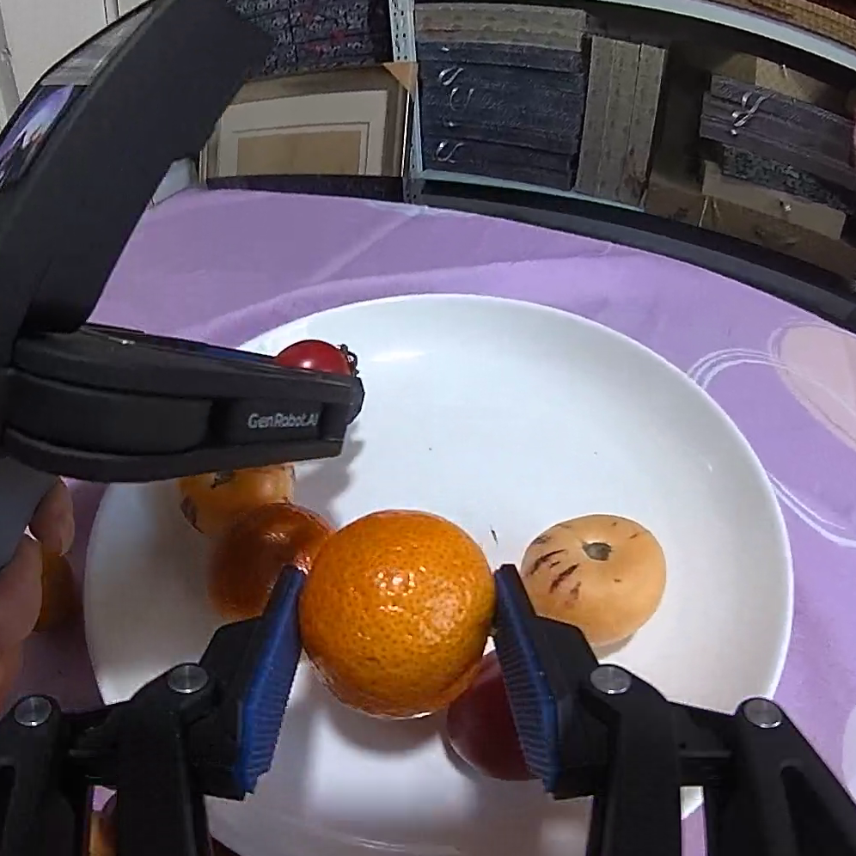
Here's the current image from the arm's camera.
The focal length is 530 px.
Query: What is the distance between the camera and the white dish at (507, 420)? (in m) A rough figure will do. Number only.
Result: 0.24
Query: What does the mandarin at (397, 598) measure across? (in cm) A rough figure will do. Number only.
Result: 4
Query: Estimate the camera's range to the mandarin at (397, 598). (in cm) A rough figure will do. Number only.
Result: 10
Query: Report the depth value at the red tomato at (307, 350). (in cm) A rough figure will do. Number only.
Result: 20
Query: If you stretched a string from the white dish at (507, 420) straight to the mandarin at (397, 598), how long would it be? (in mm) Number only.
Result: 151
